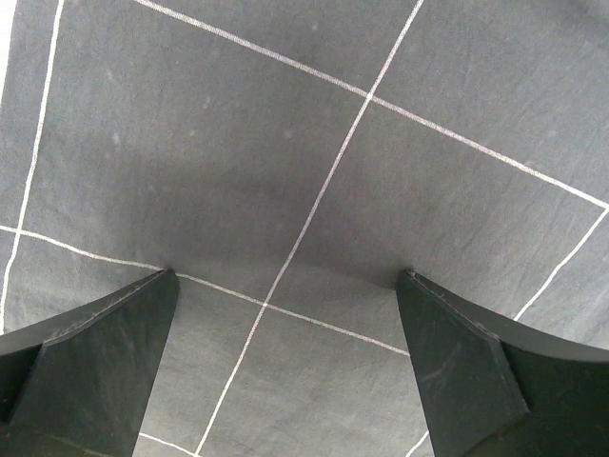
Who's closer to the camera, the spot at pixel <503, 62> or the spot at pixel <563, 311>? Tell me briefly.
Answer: Closer: the spot at pixel <503, 62>
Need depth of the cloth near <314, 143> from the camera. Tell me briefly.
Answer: Somewhere near 0.125 meters.
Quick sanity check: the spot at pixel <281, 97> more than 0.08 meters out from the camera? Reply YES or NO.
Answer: YES
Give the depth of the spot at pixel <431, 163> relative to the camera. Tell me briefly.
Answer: About 0.128 meters.
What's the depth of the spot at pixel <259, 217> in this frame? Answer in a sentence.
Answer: It's roughly 0.135 meters from the lens.
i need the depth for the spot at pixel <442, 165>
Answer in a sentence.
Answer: It's about 0.128 meters away.
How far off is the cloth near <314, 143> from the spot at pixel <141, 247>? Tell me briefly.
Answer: About 0.075 meters, straight-line.
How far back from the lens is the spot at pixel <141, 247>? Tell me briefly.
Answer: Close to 0.140 meters.
